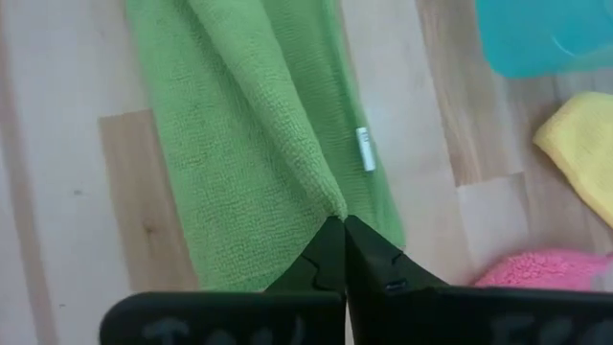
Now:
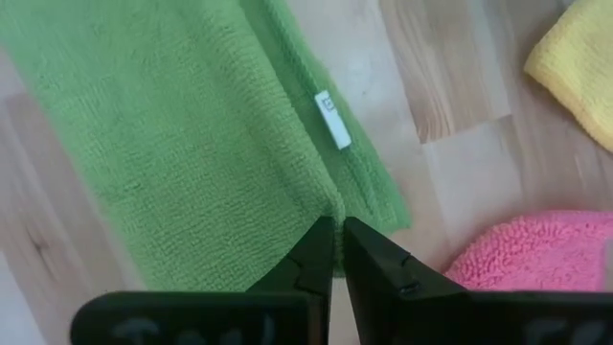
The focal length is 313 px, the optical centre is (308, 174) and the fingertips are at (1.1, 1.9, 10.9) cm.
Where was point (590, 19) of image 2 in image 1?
[581, 113]
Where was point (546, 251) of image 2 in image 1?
[549, 280]
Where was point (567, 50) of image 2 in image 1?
[565, 131]
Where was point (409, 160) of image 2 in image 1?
[446, 198]
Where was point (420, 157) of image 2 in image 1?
[454, 197]
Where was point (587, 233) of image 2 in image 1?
[579, 269]
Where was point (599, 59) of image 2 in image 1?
[586, 142]
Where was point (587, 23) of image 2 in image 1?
[579, 116]
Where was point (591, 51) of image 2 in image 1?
[581, 135]
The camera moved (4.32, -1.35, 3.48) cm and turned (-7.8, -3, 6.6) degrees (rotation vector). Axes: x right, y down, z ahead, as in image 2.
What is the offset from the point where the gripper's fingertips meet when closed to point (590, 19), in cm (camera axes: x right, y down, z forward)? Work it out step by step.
In image 1: (581, 113)
Lens distortion: small, but the shift is too small to rely on once the turn is undone
Depth: about 12.4 cm
Right of the camera = (x - centre x) * depth / focal length = (590 - 308) * 12.4 / 313 = 11.2 cm
Down from the camera = (y - centre y) * depth / focal length = (19 - 174) * 12.4 / 313 = -6.1 cm
Offset = (right, down, depth) - fingertips = (11.2, -6.1, 12.4) - (1.1, 1.9, 10.9) = (10.1, -8.0, 1.5) cm
Between the fingers? no
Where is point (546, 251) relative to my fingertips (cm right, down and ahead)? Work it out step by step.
In image 1: (549, 280)
Lens distortion: small
Corrected for the turn = (549, 280) rotated by (7.8, 3, -6.6) degrees = (577, 209)
Shift in y = 209 - 251 = -42 px
Pixels from centre = 209 - 174 = 35 px
Depth = (focal length * move down - pixels from centre * move ahead) / shift = (313 * (-1.35) - 35 * 3.48) / (-42) = (-422.55 - 121.8) / (-42) = -544.35 / (-42) = 13.0 cm
Right of the camera: about 10.0 cm
Down from the camera: about 3.3 cm
Offset = (right, down, depth) - fingertips = (10.0, 3.3, 13.0) - (1.1, 1.9, 10.9) = (8.9, 1.4, 2.1) cm
Between the fingers? no
